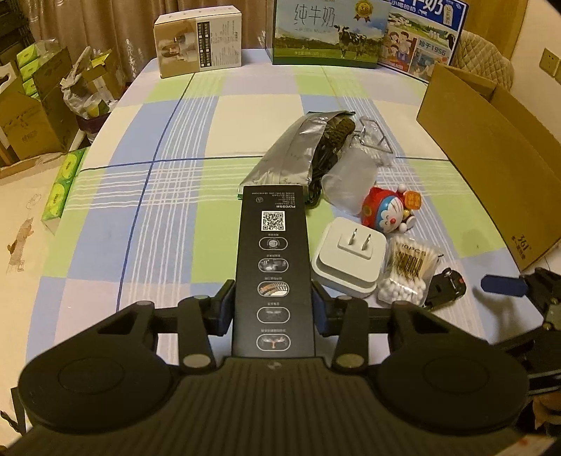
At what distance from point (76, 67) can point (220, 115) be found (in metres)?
0.864

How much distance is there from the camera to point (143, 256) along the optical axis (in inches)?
9.34

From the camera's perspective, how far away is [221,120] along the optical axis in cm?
37.5

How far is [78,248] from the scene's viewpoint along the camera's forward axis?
0.234m

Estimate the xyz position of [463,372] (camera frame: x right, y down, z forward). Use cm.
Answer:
(4.8, 3.8, 4.5)

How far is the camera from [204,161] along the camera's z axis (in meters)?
0.320

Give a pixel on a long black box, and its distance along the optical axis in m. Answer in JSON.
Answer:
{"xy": [274, 267], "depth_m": 0.147}

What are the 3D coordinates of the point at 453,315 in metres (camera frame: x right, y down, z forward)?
(0.181, 0.093, 0.209)

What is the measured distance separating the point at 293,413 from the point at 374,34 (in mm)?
685

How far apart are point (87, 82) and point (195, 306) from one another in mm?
1101

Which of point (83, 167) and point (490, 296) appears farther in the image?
point (83, 167)

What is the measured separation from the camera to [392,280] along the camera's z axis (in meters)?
0.199

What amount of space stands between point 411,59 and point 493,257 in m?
0.554

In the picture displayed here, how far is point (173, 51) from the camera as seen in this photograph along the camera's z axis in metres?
0.422

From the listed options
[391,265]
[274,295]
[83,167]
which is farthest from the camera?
[83,167]

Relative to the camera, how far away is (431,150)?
0.367m

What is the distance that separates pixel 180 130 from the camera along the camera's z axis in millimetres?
357
